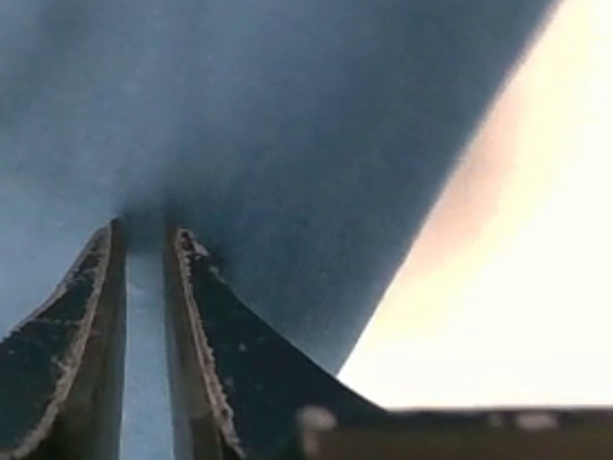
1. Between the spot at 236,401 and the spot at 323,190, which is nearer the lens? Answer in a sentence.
I'd say the spot at 236,401.
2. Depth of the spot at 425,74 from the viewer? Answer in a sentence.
I'd estimate 12.5 cm.
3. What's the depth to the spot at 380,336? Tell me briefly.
14.5 cm or so.
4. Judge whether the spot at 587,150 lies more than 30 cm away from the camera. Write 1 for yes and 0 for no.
0
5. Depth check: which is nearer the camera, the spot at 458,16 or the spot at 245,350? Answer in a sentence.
The spot at 245,350 is the nearer one.
